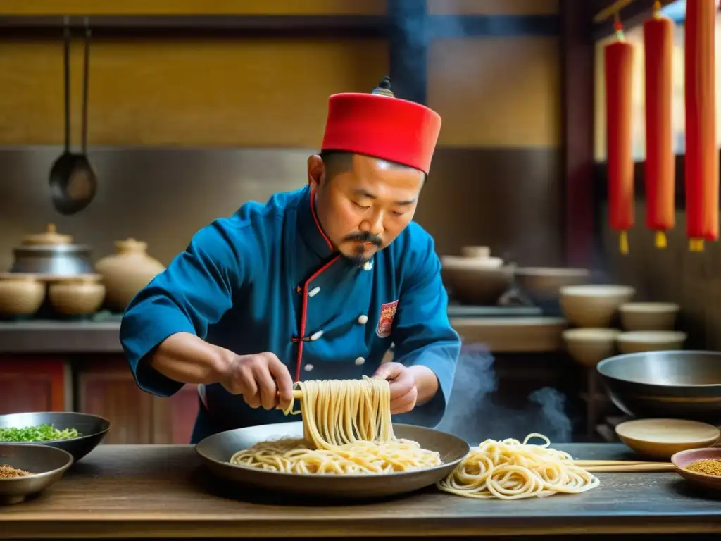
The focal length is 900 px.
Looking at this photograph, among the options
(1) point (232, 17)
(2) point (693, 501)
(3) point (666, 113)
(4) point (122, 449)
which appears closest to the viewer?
(2) point (693, 501)

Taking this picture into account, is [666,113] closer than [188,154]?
Yes

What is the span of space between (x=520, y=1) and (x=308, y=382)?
12.5 ft

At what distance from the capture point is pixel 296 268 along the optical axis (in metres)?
2.44

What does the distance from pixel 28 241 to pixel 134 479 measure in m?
2.84

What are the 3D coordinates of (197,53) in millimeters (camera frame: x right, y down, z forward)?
(-947, -1262, 5207)

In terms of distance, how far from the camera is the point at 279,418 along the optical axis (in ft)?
8.46

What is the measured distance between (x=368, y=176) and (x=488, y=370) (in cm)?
243

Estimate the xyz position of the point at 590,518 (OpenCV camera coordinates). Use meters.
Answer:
(0.45, 0.48, 1.74)

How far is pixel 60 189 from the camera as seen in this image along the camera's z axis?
508 centimetres

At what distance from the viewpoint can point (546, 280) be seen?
14.8ft

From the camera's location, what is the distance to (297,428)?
229cm

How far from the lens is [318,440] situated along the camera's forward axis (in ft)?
6.86

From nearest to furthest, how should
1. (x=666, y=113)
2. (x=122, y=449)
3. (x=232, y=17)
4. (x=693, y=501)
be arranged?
(x=693, y=501) → (x=122, y=449) → (x=666, y=113) → (x=232, y=17)

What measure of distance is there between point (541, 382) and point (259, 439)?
248 centimetres

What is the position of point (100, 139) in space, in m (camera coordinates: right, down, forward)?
(-1.51, -0.76, 5.19)

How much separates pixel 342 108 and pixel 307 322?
601 millimetres

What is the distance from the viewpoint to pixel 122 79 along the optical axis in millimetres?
5199

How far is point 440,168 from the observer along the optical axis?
530cm

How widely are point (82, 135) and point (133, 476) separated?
350cm

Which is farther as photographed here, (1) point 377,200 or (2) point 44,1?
(2) point 44,1

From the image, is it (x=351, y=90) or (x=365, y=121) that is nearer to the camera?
(x=365, y=121)

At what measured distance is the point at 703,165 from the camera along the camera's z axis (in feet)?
9.45
